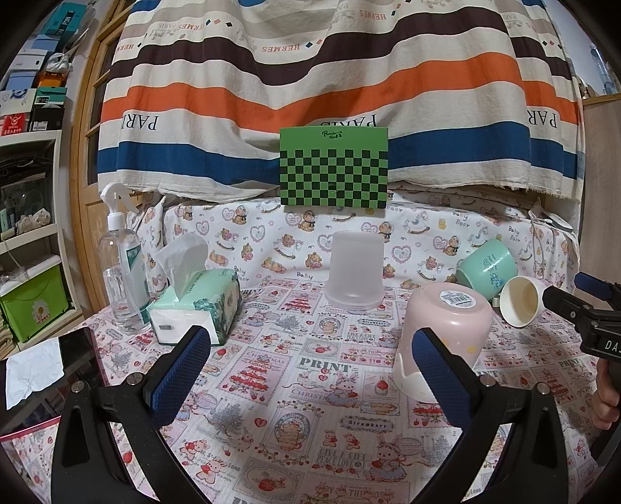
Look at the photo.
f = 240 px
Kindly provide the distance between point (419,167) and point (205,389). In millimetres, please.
The distance of point (419,167) from point (205,389) is about 475 millimetres.

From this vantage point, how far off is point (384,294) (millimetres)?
Point (384,294) has a depth from the camera of 397 millimetres.

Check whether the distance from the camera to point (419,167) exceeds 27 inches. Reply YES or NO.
NO

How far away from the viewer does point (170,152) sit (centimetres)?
Point (170,152) has a depth from the camera of 40.4 centimetres.

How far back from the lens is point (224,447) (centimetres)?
In camera coordinates, point (224,447) has a depth of 13.1 centimetres.

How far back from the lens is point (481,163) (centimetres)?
Point (481,163) lies at roughly 32.3 centimetres from the camera.

